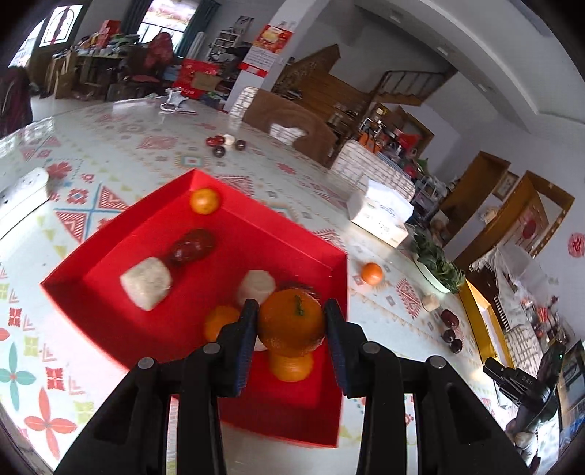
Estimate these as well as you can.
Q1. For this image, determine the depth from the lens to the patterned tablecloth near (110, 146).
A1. 25.9 cm.

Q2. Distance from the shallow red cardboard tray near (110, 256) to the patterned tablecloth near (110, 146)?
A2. 24.9 cm.

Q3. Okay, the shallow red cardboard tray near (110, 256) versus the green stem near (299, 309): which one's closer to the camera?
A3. The green stem.

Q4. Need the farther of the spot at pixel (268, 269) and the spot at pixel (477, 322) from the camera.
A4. The spot at pixel (477, 322).

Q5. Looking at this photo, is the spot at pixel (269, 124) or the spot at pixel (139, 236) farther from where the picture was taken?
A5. The spot at pixel (269, 124).

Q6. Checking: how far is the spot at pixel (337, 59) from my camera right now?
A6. 362.4 cm.

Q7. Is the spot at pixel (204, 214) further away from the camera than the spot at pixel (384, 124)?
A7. No.

